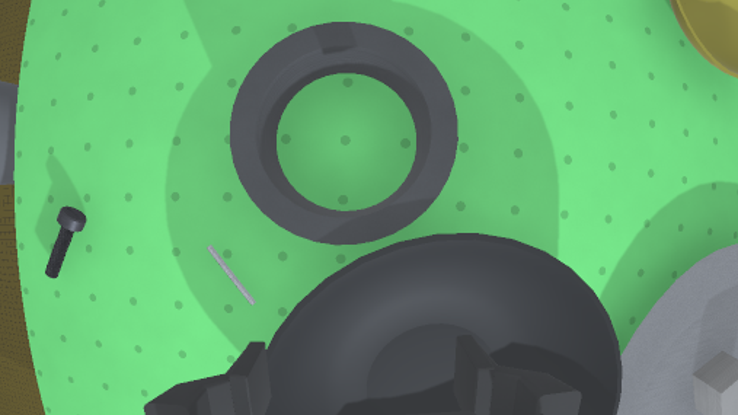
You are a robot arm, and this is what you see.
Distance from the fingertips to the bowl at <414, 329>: 9.6 centimetres.
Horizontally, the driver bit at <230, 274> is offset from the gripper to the left.
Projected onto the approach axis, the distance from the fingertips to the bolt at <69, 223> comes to 7.7 centimetres.
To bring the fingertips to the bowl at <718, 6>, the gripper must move 26.7 centimetres to the right, 21.5 centimetres up and 9.0 centimetres forward.
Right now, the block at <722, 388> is 27.0 centimetres from the gripper tips.
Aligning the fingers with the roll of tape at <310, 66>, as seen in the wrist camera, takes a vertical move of 12.0 centimetres up.
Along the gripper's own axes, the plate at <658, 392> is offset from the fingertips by 22.0 centimetres to the right, 7.5 centimetres down and 8.6 centimetres forward.
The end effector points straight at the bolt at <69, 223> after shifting 17.3 centimetres to the left and 4.6 centimetres up.
